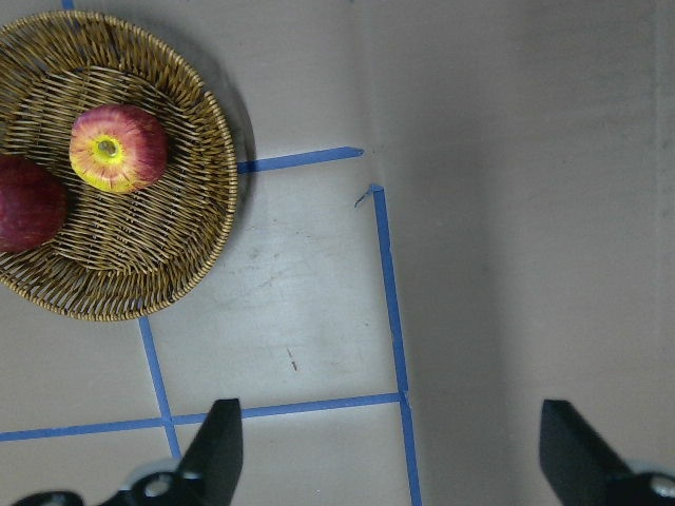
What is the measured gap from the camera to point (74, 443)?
0.510 metres

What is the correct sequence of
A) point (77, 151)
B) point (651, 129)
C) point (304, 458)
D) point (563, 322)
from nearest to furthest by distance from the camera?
point (77, 151), point (651, 129), point (563, 322), point (304, 458)

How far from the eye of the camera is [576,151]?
1.361ft

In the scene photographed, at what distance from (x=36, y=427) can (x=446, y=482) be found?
426 millimetres

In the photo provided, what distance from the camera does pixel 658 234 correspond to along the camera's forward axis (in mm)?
431

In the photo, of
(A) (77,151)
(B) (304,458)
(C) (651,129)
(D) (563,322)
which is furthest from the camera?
(B) (304,458)

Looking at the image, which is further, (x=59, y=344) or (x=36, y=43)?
(x=59, y=344)

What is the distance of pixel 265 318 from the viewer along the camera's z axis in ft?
1.526

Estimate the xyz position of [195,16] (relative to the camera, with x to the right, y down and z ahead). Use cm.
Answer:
(-12.3, -19.2, 39.9)

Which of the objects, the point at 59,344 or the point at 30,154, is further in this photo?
the point at 59,344

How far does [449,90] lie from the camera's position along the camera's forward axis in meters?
0.406

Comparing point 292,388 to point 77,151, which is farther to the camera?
point 292,388

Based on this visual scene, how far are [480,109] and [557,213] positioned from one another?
11.4cm

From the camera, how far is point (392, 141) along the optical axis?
1.375ft

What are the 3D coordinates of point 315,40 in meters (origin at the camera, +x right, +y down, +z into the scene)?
(-0.025, -0.173, 0.400)

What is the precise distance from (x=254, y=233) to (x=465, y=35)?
0.243 meters

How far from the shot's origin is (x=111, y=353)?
48.0cm

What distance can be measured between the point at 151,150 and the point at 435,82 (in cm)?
23.3

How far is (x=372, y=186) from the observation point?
1.409ft

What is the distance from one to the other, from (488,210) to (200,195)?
0.253 m

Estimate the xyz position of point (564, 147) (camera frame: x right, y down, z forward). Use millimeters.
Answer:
(184, -89, 414)

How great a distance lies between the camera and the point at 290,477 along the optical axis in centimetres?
50.9

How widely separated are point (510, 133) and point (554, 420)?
330mm
